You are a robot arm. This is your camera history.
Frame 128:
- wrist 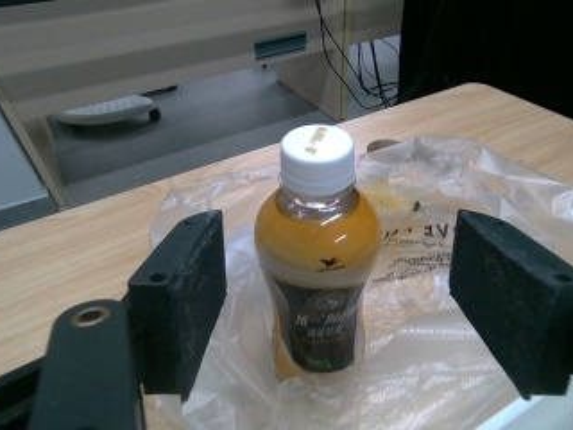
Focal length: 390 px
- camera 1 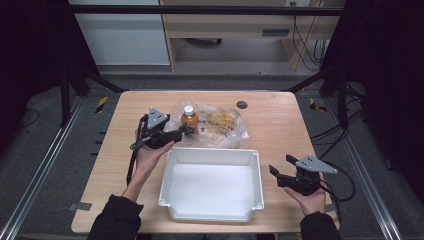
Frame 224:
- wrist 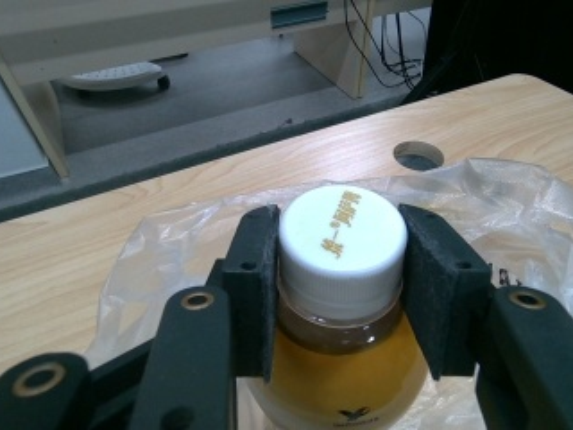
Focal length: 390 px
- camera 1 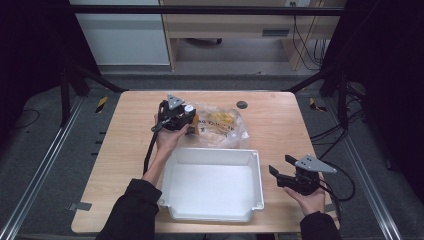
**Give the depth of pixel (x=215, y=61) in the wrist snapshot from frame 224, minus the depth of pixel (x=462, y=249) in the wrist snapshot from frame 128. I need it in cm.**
185.3 cm

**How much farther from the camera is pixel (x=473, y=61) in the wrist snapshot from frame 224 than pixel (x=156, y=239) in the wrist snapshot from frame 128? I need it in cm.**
108.8 cm

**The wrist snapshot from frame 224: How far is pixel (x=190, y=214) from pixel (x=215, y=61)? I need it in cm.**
Roughly 191.5 cm

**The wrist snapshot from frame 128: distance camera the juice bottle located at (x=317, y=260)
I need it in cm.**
Roughly 16.1 cm

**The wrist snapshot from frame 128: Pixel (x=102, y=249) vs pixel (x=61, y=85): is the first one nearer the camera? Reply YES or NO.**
YES

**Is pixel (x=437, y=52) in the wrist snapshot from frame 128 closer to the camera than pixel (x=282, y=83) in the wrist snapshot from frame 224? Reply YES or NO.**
YES

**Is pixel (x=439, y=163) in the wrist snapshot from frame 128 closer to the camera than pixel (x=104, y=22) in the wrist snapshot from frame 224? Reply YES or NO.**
YES

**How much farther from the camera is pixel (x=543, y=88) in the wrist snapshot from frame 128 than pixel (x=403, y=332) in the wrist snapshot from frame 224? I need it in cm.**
116.5 cm

